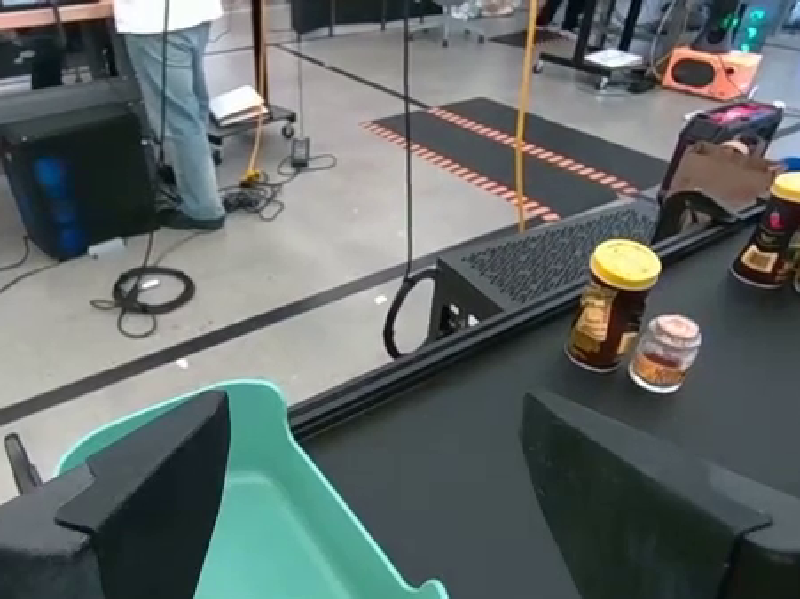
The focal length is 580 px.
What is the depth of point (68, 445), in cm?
153.9
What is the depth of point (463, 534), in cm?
37.6
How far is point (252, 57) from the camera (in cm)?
334.9
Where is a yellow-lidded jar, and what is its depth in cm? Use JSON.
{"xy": [625, 264], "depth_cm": 44.7}
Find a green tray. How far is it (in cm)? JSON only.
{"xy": [302, 578], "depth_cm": 35.3}
